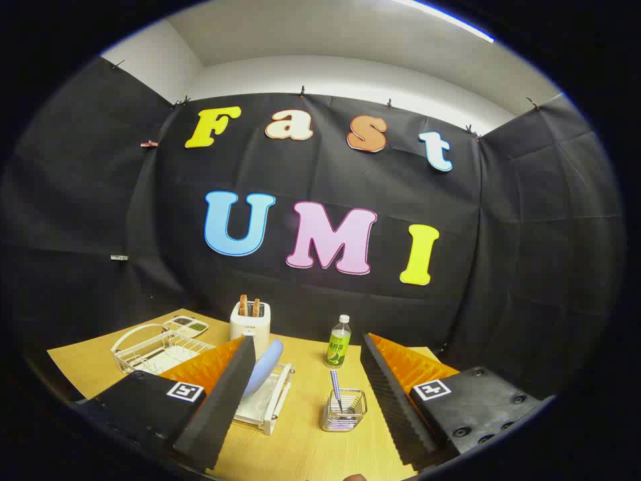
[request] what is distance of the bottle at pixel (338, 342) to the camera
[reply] 564 millimetres
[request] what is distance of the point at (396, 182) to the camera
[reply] 917 millimetres
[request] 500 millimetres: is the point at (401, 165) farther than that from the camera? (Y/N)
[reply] Y
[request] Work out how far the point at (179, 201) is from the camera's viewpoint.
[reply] 850 millimetres
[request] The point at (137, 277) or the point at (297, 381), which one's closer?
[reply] the point at (297, 381)
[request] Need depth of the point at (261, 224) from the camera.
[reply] 859 millimetres
